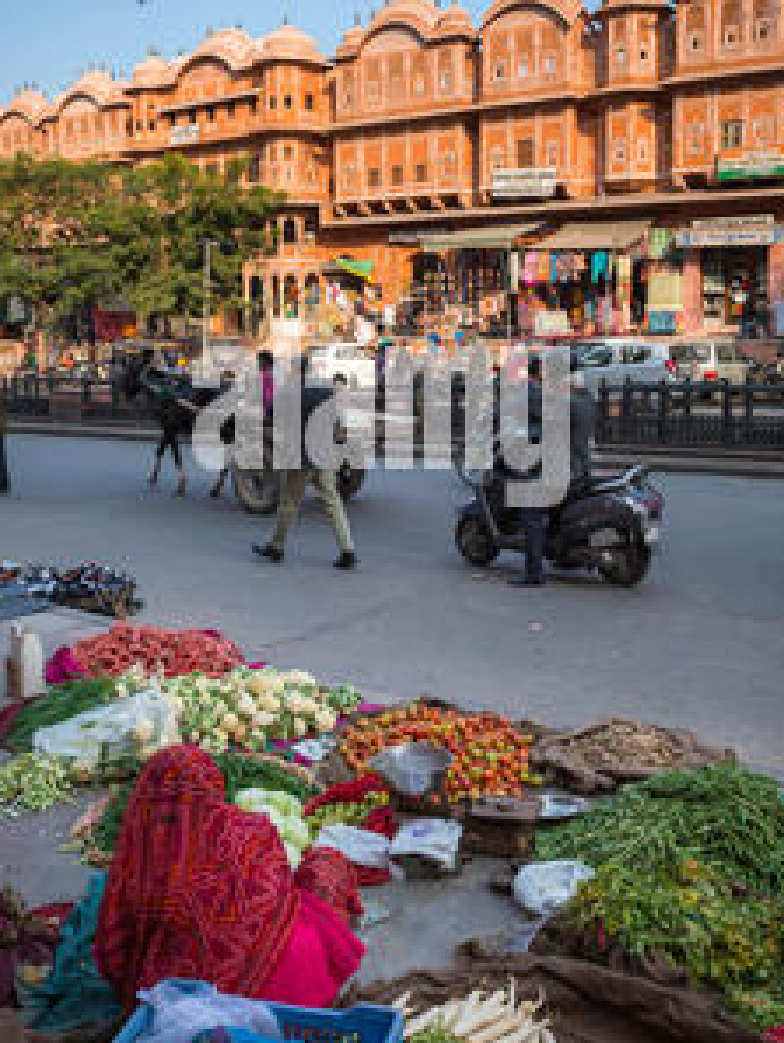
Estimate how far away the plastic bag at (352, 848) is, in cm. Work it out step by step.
Edge pixels: (315, 836), (389, 862)
Physical size ≈ 31.2 cm
Size in pixels = √((389 − 315)² + (862 − 836)²) = 78 px
Focal length ≈ 1130 px
Distance = focal length × physical size ÷ size in pixels = 1130 × 31.2 ÷ 78 = 452.0 cm
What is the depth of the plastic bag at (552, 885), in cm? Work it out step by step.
Edge pixels: (514, 876), (592, 876)
Physical size ≈ 28.7 cm
Size in pixels = 592 − 514 = 78 px
Distance = focal length × physical size ÷ size in pixels = 1130 × 28.7 ÷ 78 = 415.8 cm
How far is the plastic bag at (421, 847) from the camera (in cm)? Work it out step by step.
Edge pixels: (388, 844), (460, 844)
Physical size ≈ 28.8 cm
Size in pixels = 460 − 388 = 72 px
Distance = focal length × physical size ÷ size in pixels = 1130 × 28.8 ÷ 72 = 452.0 cm
